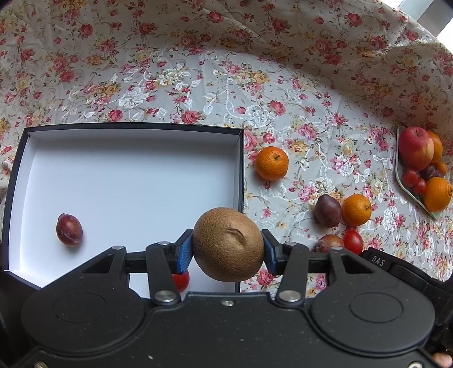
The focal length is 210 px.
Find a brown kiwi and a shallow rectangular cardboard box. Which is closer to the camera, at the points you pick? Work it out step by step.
Brown kiwi: at (227, 242), depth ≈ 11.1 cm
Shallow rectangular cardboard box: at (136, 184), depth ≈ 23.7 cm
Compare the depths: 11.1 < 23.7
Closer to the camera: brown kiwi
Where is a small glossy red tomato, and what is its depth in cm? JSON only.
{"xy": [353, 240], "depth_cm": 22.7}
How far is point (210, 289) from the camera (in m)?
0.22
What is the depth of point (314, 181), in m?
0.27
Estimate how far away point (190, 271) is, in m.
0.22
